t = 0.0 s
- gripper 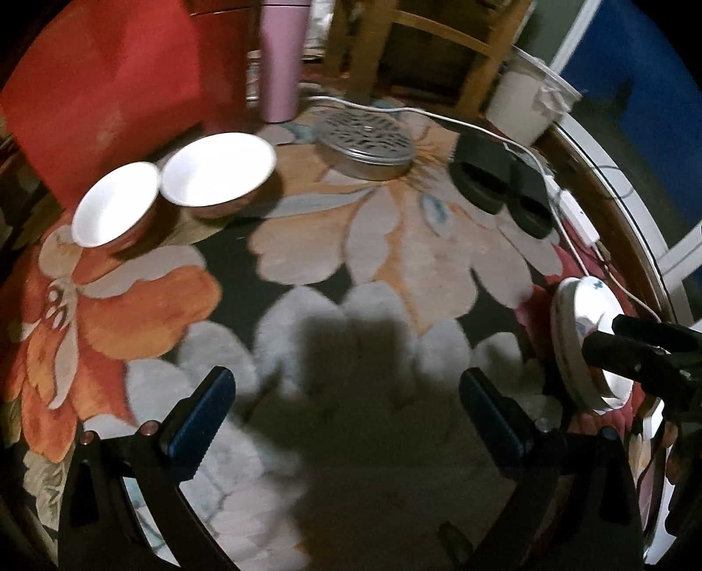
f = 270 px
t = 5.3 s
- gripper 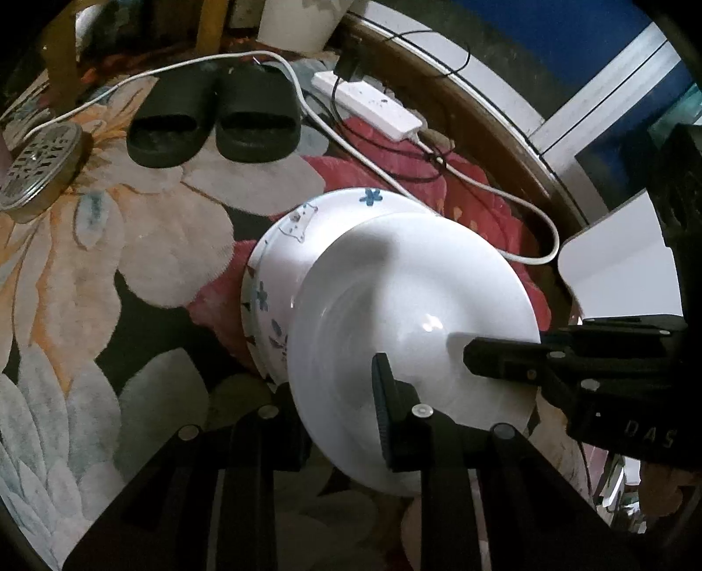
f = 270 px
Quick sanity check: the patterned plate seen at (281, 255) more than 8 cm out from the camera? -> Yep.
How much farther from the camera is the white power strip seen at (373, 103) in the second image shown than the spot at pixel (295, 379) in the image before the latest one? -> 14 cm.
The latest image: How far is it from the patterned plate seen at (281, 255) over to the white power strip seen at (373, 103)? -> 32 cm.
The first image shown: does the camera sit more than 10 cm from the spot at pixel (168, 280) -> Yep.
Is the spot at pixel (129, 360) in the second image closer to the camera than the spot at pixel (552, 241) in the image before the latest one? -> Yep.
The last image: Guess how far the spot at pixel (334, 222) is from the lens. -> 21 cm.
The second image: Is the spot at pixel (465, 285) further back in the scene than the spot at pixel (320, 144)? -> Nope.
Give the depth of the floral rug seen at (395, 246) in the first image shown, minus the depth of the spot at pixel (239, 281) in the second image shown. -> 8 cm.
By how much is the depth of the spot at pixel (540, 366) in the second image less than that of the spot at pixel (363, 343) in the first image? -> 14 cm.
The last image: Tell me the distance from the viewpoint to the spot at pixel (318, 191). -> 27 cm.
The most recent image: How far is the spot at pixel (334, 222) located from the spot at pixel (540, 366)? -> 17 cm.
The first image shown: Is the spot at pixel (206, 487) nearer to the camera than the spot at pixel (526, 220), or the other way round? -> The spot at pixel (206, 487).
